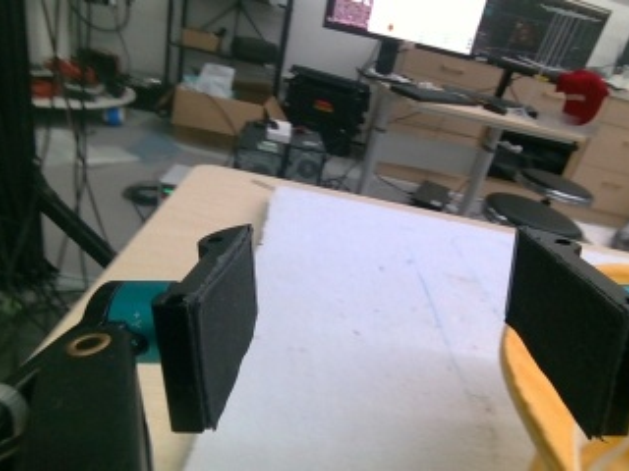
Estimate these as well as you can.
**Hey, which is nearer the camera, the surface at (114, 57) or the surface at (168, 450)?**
surface at (168, 450)

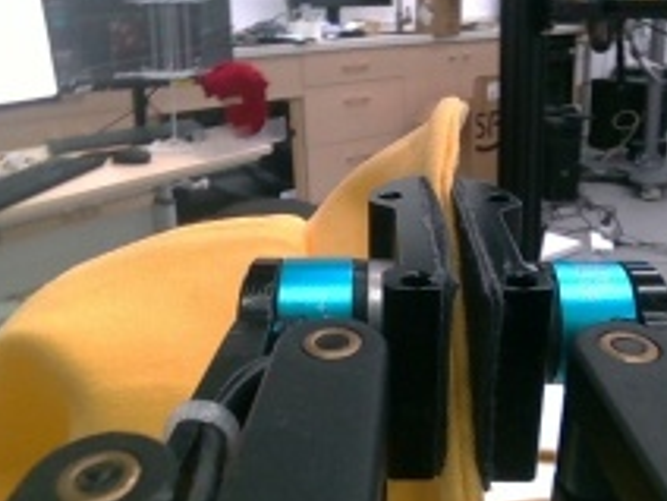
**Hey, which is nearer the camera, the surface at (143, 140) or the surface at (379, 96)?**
surface at (143, 140)

